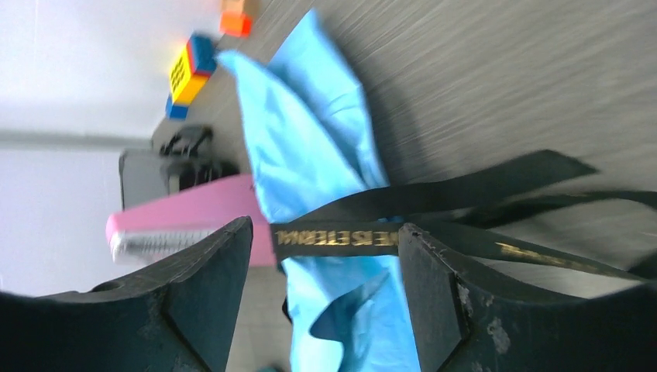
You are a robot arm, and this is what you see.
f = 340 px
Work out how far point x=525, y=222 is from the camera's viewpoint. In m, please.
about 0.241 m

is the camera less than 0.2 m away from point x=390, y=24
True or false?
false

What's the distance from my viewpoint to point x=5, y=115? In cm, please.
about 67.6 cm

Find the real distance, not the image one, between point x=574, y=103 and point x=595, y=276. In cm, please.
about 11.3 cm

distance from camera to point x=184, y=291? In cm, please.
about 8.3 cm

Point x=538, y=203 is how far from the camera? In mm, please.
about 235 mm

